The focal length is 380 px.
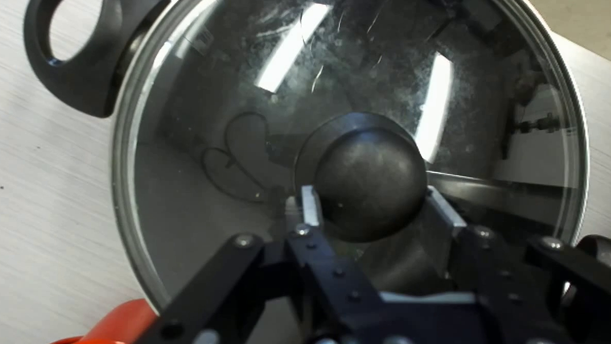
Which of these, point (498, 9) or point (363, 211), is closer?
point (363, 211)

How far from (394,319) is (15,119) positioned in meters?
0.337

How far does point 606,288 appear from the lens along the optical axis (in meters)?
0.100

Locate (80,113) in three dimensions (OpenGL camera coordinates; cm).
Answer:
(-17.9, 4.7, -29.8)

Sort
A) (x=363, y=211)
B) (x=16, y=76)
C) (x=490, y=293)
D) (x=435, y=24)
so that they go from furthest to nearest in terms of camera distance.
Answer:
(x=16, y=76) → (x=435, y=24) → (x=363, y=211) → (x=490, y=293)

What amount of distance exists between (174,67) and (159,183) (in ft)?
0.200

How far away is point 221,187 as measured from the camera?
0.203m

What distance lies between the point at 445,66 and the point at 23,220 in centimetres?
33.1

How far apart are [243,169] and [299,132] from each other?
1.43 inches

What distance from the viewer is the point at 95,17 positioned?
294mm

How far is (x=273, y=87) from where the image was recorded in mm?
195

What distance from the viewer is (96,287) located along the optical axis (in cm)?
30.7

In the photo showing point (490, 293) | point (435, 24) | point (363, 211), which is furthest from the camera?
point (435, 24)

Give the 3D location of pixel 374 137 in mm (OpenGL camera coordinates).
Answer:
(28, 14, -156)

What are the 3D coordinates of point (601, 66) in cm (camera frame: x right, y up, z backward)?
(24.7, 8.8, -32.0)

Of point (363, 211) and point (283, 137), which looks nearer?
point (363, 211)

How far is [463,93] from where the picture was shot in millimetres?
202

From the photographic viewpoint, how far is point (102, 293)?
307 millimetres

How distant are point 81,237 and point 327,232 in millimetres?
240

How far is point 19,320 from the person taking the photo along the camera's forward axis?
1.002 feet

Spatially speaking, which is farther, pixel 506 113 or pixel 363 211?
pixel 506 113

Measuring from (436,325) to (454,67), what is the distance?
15.1cm

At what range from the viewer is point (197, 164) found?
200 mm
